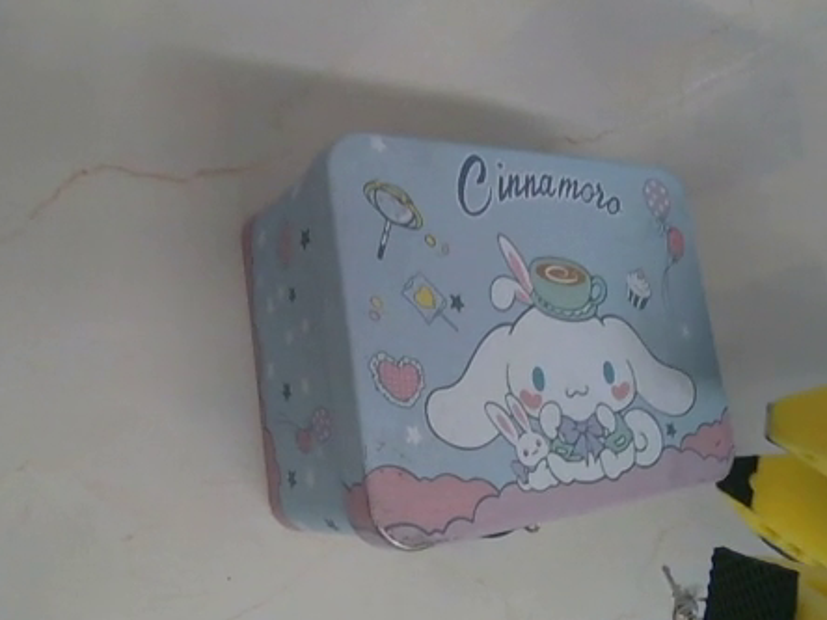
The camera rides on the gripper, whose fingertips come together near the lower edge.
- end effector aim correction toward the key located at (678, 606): right 0.172 meters / down 0.213 meters
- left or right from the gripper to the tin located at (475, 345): right
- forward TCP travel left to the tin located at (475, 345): 0.141 meters
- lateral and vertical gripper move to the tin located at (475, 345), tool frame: right 0.045 meters / down 0.037 meters
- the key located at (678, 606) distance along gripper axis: 0.198 meters
